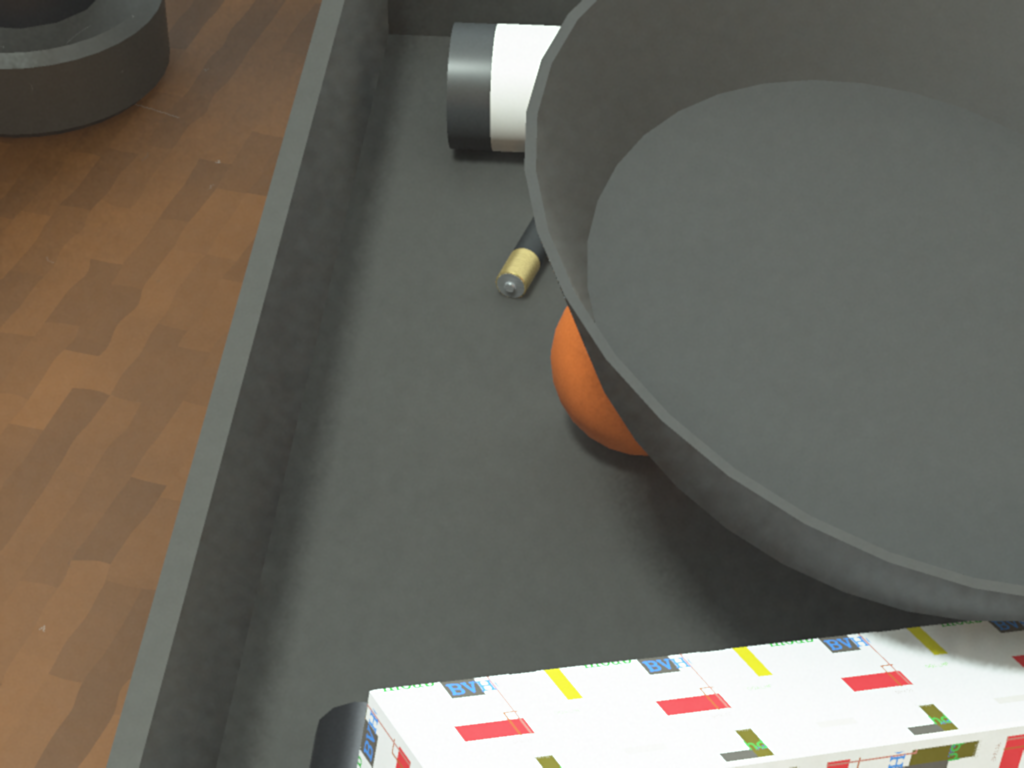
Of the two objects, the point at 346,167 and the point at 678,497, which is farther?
the point at 346,167

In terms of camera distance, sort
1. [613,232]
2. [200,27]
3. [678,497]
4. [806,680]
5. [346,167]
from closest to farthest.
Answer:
[806,680] → [613,232] → [678,497] → [346,167] → [200,27]

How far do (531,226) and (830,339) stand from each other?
0.573 ft

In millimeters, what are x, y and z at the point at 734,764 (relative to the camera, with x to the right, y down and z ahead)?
(49, 84, 551)

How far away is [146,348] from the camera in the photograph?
0.793m

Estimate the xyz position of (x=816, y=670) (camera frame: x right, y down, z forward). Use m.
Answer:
(0.073, 0.068, 0.593)

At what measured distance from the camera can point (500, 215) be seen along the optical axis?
84.6 cm

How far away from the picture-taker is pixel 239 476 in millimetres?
662

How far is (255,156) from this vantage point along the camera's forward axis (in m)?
0.880

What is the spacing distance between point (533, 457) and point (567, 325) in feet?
0.148

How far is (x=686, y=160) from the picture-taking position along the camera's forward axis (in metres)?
0.704

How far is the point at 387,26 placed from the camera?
36.81 inches

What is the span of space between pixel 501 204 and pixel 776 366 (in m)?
0.210

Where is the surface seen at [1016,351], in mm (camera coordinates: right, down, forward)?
(139, -9, 687)

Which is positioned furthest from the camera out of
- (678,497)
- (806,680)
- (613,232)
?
(678,497)

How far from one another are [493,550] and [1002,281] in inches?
6.43

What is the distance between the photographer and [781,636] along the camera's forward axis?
68.6cm

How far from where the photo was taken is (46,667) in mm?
681

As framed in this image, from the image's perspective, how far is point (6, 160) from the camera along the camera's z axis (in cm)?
87.8

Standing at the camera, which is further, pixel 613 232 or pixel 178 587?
pixel 613 232

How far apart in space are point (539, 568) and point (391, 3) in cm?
30.1

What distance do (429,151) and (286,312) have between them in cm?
16.5
